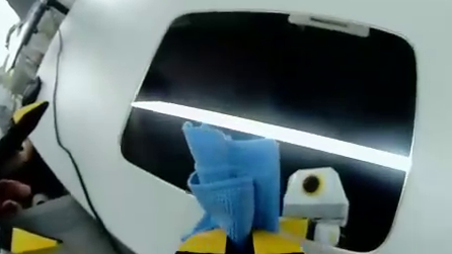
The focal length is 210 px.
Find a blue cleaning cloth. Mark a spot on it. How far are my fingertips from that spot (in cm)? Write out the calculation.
Where the fingertips would meet: pixel (247, 221), depth ≈ 12.8 cm
Blue cleaning cloth: pixel (234, 184), depth ≈ 9.6 cm
Ahead = object depth - fingertip depth = 9.6 - 12.8 = -3.2 cm
Right of the fingertips ≈ -0.9 cm
Down from the fingertips ≈ -3.2 cm
Straight-line distance = sqrt(ahead^2 + right^2 + down^2) = sqrt((-3.2)^2 + (-0.9)^2 + (-3.2)^2) = 4.6 cm
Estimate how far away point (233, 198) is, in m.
0.096
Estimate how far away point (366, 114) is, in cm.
11.8
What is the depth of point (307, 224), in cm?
11.6
